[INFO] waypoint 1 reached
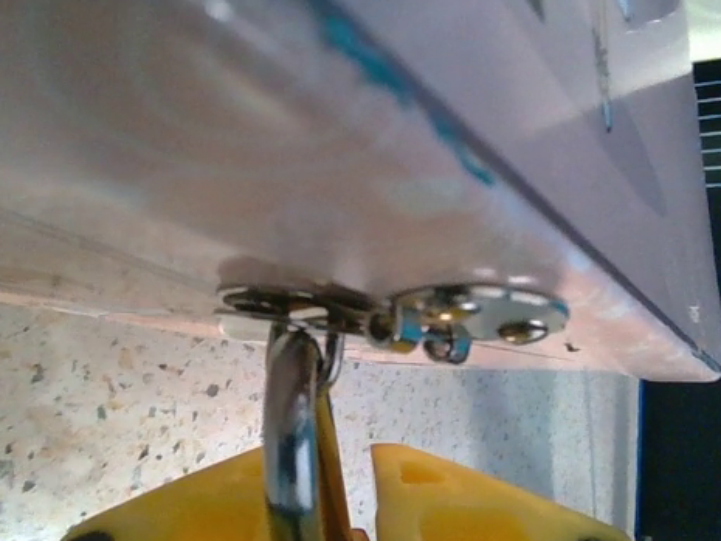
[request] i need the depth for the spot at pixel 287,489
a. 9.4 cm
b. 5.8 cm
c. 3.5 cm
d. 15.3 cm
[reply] b.
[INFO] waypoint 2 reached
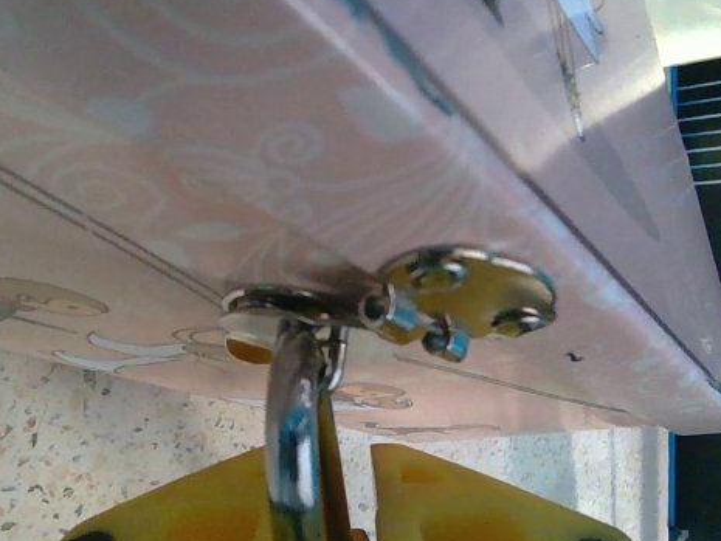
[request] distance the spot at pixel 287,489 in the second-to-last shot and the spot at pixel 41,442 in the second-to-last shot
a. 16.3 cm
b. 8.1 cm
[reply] b.
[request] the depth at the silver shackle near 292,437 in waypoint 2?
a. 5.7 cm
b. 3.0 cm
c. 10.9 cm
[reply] a.
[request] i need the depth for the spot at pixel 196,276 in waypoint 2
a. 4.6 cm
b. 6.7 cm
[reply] b.
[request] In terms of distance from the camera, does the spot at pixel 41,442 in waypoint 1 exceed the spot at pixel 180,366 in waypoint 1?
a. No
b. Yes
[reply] a.
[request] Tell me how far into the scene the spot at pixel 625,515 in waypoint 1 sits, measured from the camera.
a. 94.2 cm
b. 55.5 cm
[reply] b.
